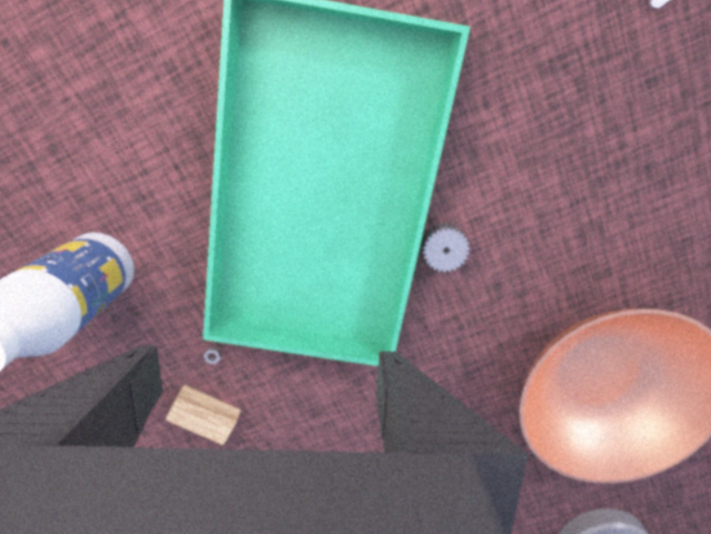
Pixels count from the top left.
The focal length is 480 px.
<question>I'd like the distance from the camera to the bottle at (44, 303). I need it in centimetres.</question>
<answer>That's 29.5 cm.</answer>
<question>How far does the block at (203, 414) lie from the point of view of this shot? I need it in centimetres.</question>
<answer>That's 42.8 cm.</answer>
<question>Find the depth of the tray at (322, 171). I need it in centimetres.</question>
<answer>I'd say 36.6 cm.</answer>
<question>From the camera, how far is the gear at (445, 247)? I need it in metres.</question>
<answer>Estimated at 0.386 m.</answer>
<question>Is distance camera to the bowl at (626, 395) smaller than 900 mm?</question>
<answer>Yes.</answer>
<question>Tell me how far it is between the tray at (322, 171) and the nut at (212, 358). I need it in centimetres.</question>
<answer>They're about 19.3 cm apart.</answer>
